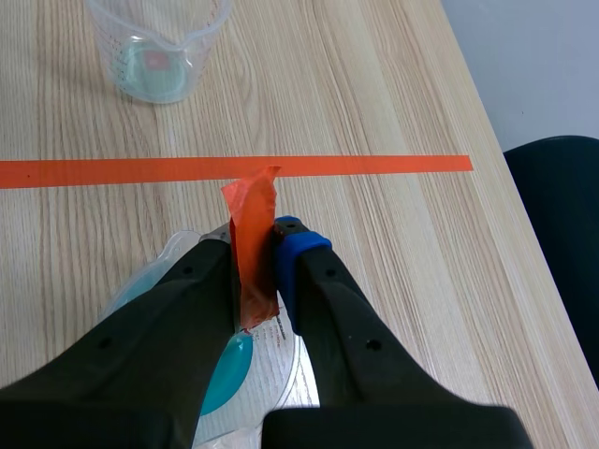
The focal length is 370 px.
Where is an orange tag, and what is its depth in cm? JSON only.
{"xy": [250, 196], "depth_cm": 11.1}
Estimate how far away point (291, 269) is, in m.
0.106
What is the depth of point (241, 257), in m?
0.112
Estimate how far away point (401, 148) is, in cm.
38.9
